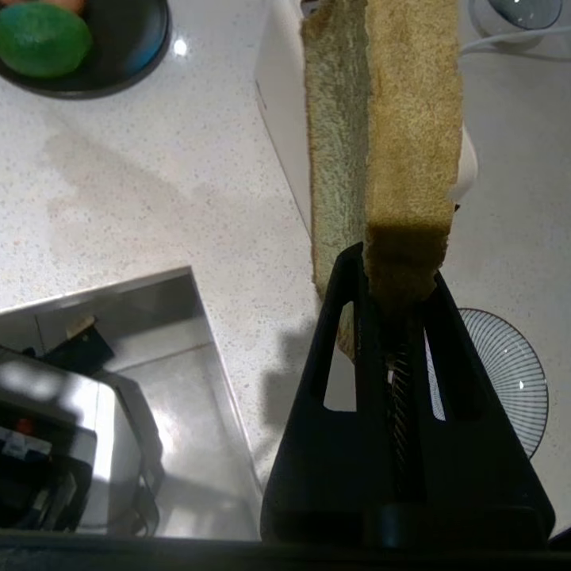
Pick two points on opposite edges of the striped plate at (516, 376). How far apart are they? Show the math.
True size ~ 14.1 cm
Edge pixels: (485, 311), (543, 430)
Size in the image = sqrt((543 - 485)**2 + (430 - 311)**2) = 132 px
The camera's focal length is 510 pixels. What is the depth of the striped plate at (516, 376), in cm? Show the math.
Distance from the camera = focal length * true size / size in the image = 510 * 14.1 / 132 = 54.5 cm
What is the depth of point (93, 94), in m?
0.53
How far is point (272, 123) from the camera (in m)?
0.52
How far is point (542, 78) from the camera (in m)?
0.70
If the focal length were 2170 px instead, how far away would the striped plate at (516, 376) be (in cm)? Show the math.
Distance from the camera = focal length * true size / size in the image = 2170 * 14.1 / 132 = 231.8 cm
